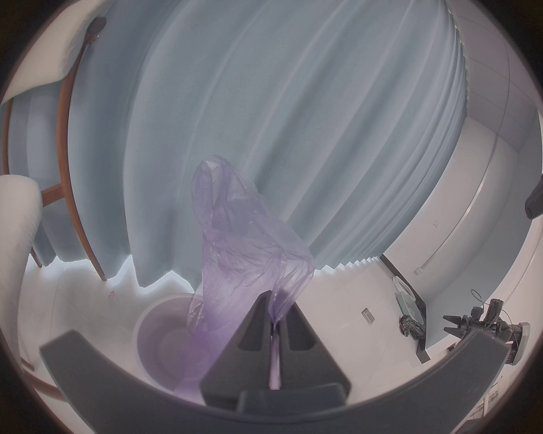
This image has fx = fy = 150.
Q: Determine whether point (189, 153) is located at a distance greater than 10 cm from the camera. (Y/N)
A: Y
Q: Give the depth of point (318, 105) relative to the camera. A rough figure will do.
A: ~28 cm
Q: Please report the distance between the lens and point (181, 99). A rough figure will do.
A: ~18 cm
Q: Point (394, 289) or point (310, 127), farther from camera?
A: point (394, 289)
